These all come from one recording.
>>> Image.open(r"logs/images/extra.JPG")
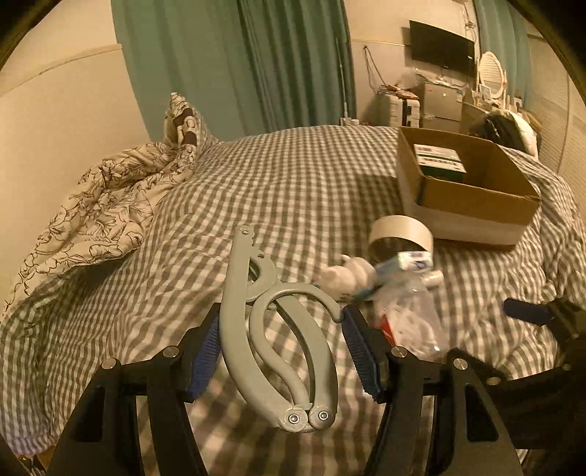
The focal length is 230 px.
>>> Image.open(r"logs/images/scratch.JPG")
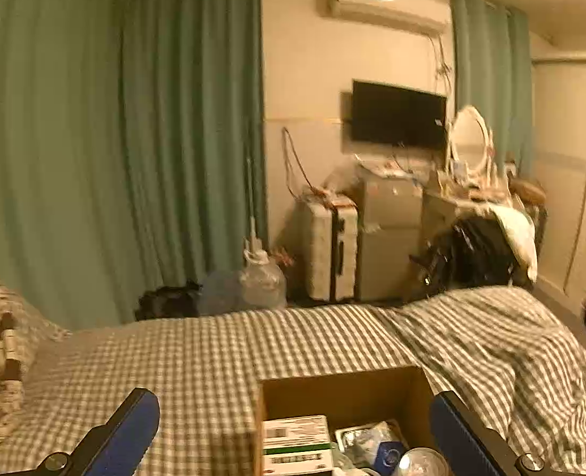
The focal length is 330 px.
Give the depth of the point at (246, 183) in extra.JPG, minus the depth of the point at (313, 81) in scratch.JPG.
-63.5 inches
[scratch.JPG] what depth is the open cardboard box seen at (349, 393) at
15.7 inches
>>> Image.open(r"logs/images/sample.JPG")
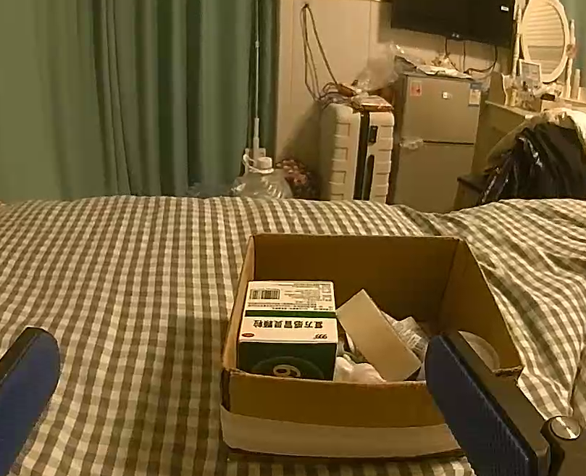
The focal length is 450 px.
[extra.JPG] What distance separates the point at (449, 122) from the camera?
50.4 inches
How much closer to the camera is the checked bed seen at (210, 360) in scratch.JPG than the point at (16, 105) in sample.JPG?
24.8 inches
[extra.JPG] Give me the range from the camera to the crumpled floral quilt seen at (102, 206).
16.6 inches
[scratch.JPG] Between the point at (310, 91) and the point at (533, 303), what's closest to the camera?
The point at (533, 303)
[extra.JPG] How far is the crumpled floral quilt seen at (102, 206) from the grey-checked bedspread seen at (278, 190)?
17.5 inches
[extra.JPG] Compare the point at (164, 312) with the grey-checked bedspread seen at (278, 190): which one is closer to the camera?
The point at (164, 312)
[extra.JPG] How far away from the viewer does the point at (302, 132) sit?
23.4 inches
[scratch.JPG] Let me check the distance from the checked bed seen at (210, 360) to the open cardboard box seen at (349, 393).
10.9 inches
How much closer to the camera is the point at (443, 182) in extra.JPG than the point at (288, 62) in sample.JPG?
75.6 inches
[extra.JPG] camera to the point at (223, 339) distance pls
3.5 inches
